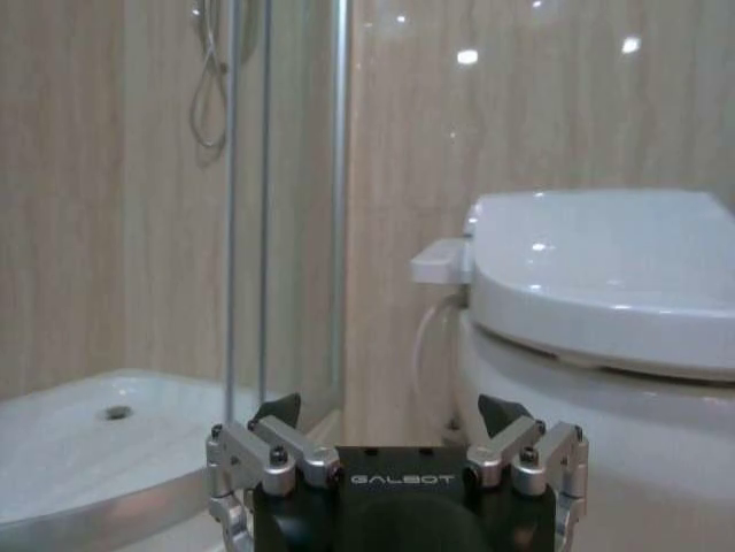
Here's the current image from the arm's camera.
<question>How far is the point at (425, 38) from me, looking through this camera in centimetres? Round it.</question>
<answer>110</answer>
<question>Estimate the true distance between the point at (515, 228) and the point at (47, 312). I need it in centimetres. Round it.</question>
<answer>135</answer>
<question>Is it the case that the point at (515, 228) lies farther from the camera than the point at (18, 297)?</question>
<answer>no</answer>
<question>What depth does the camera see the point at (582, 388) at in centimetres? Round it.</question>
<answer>38</answer>
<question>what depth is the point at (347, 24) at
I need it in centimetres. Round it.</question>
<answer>113</answer>
